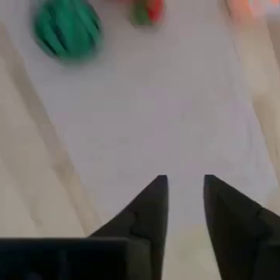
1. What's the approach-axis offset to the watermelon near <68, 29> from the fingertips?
0.139m.
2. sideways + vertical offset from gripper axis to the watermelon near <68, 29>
0.094m to the left, then 0.071m up.
